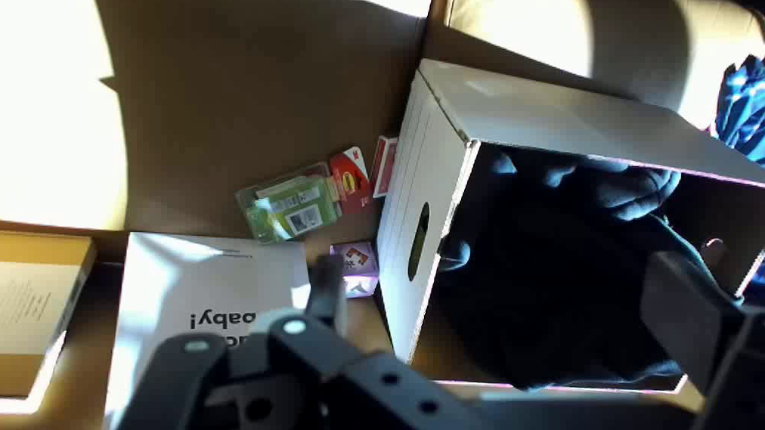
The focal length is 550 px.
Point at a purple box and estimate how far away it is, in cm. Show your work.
Position in the image: (358, 255)
Opposite edges: (351, 242), (360, 296)
Span in the image = √((360 - 351)² + (296 - 242)²) = 55 px
True span ≈ 8.3 cm
Distance = focal length · true span / span in the image = 550 · 8.3 / 55 = 83.0 cm
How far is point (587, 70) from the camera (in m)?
0.795
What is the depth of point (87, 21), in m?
0.602
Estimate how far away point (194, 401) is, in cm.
9.2
